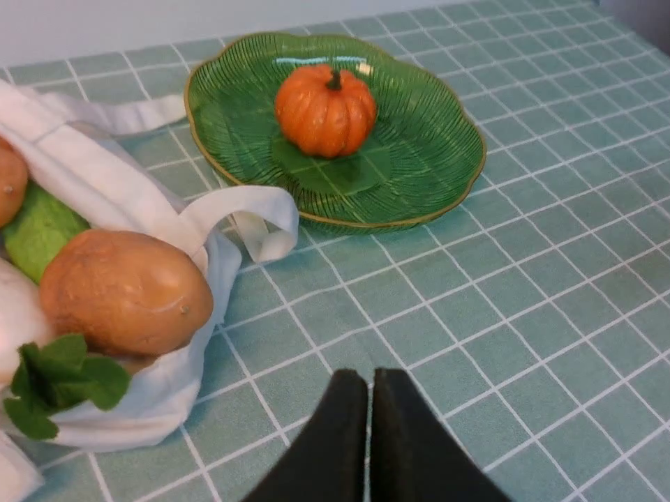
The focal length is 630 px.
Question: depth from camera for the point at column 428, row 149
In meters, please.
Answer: 0.571 m

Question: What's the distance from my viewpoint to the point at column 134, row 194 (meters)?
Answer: 0.370 m

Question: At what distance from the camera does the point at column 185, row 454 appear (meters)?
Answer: 0.347 m

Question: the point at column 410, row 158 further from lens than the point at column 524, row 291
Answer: yep

